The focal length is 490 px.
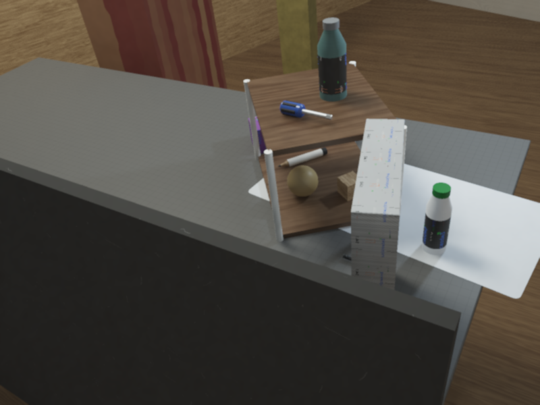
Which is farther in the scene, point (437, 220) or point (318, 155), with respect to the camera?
point (318, 155)

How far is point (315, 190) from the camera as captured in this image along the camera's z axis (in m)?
1.072

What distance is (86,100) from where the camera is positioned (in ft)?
5.249

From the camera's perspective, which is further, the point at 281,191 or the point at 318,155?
the point at 318,155

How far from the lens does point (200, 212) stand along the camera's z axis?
1075 millimetres

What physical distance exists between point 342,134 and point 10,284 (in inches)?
27.50

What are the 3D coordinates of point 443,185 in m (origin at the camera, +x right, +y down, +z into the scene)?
(0.296, -0.028, 0.831)

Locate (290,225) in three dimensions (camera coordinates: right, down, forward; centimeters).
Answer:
(4.2, 4.7, 98.8)

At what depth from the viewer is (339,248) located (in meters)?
0.939

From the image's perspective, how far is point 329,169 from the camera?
112.6cm

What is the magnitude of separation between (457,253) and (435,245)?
1.93 inches

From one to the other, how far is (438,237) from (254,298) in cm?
48.4

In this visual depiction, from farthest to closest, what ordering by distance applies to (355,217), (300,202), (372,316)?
(300,202) → (355,217) → (372,316)

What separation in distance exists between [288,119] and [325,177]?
0.222m

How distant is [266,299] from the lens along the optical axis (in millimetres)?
496

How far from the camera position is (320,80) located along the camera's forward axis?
95.3 cm

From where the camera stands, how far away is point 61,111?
61.29 inches

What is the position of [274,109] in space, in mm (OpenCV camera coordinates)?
(9, -184, 965)

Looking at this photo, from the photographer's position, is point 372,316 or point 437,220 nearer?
point 372,316

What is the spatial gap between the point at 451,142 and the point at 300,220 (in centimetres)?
45.6

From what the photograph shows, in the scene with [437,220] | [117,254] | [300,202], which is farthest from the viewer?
[300,202]

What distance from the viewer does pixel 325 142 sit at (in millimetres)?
856

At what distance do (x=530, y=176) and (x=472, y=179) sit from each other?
1.624 m
